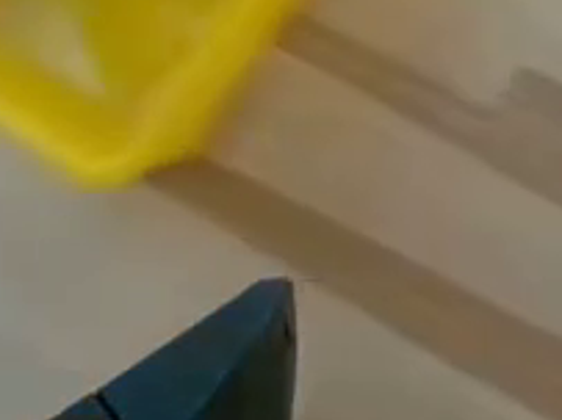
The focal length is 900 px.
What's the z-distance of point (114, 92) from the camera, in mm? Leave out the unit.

222

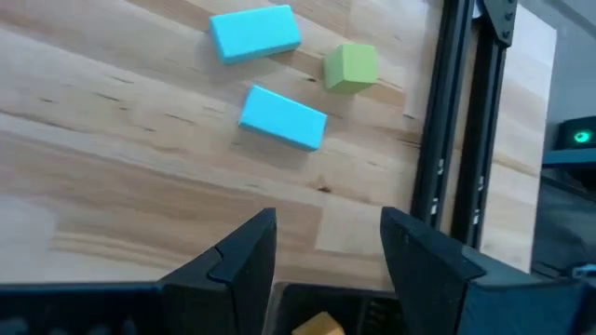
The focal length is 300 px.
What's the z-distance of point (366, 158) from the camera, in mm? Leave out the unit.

271

